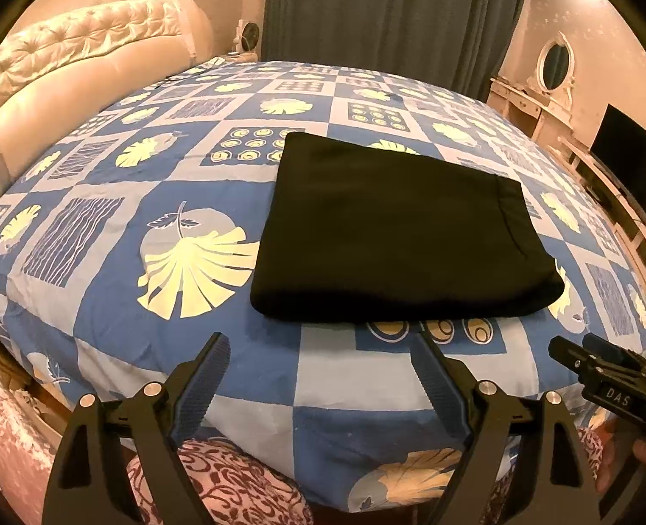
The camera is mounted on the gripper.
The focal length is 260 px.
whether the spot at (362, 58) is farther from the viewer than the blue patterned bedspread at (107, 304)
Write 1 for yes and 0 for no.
1
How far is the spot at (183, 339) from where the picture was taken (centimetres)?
16.8 centimetres
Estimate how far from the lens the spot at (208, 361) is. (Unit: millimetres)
88 millimetres
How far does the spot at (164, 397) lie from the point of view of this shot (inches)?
2.5 inches
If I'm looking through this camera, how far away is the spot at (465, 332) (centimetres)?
19.7 centimetres
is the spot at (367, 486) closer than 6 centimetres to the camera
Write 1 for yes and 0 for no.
0
